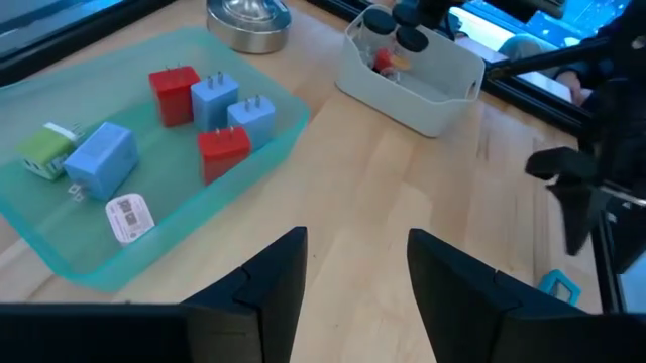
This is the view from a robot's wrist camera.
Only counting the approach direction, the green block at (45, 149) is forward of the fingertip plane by 7 in.
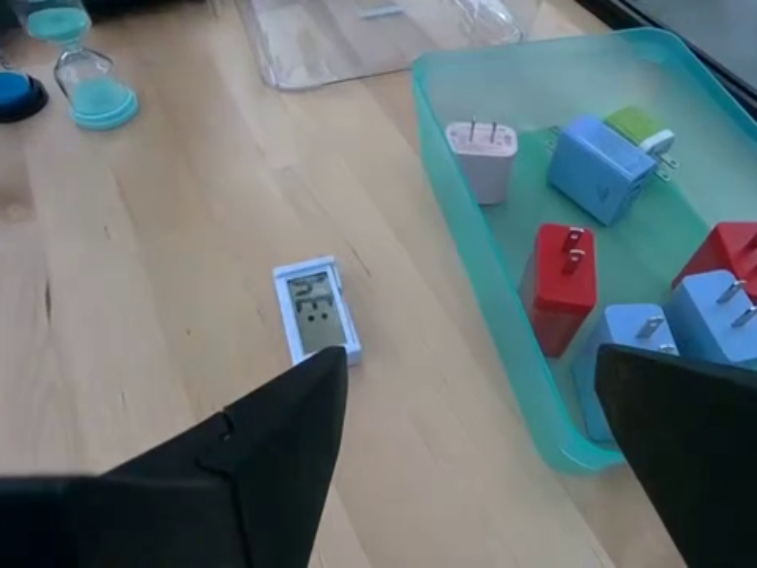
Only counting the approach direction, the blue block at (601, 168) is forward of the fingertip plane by 9 in.
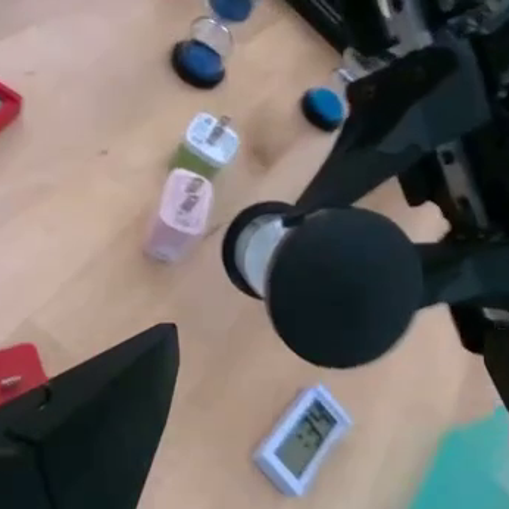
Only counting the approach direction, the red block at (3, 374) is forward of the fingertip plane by 3 in.
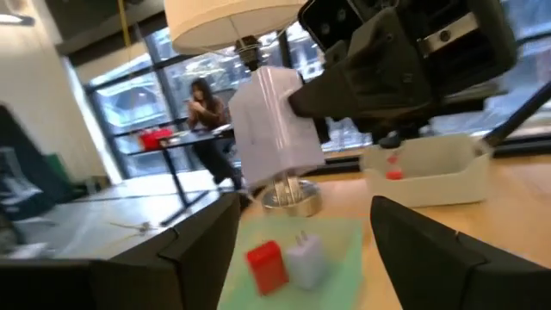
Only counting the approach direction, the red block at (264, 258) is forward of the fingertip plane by 8 in.
